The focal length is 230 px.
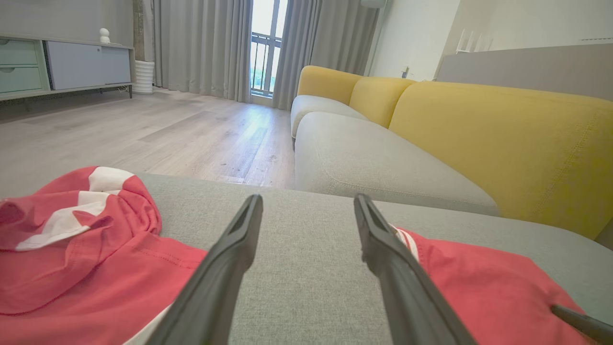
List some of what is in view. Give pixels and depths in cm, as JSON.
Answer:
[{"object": "low cabinet", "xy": [62, 62], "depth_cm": 154.5}, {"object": "yellow-backed sofa", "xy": [479, 134], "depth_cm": 85.0}]

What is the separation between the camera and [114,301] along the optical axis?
0.161 m

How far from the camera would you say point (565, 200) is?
1.966 feet

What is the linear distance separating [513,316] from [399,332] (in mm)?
218

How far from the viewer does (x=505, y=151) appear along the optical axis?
28.95 inches

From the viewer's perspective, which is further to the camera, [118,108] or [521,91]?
[118,108]

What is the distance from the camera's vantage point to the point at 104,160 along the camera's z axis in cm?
113.0

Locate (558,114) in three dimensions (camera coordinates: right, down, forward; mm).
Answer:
(693, -190, 610)

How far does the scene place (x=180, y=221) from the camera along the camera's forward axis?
0.276 metres

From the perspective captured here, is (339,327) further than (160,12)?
No

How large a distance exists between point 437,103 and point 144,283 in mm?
1321

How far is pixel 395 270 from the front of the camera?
70 millimetres

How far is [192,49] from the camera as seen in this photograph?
3.165 metres

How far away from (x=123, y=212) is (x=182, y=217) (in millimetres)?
62

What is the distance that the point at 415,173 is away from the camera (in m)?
0.682

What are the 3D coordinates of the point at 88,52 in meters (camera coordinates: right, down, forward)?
(-1.727, -1.031, 1.749)

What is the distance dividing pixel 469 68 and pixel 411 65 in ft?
2.526

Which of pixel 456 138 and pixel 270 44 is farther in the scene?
pixel 270 44
